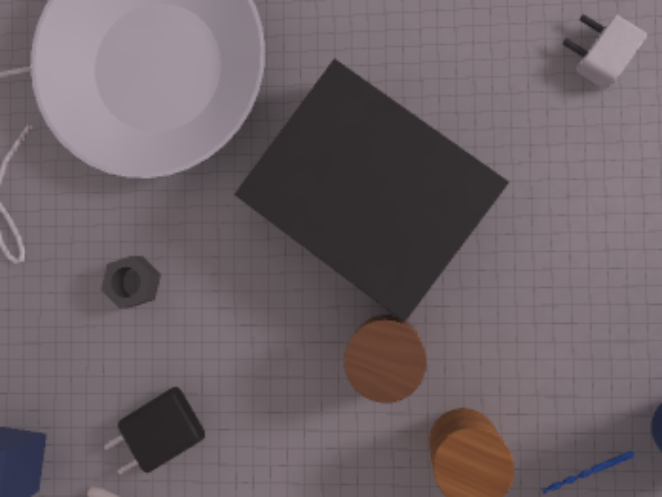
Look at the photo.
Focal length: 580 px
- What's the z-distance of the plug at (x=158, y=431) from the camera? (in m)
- 0.391 m
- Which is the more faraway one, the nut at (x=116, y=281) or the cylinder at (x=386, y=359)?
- the nut
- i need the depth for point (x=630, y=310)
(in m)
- 0.375 m
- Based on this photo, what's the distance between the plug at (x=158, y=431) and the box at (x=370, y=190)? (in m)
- 0.214 m
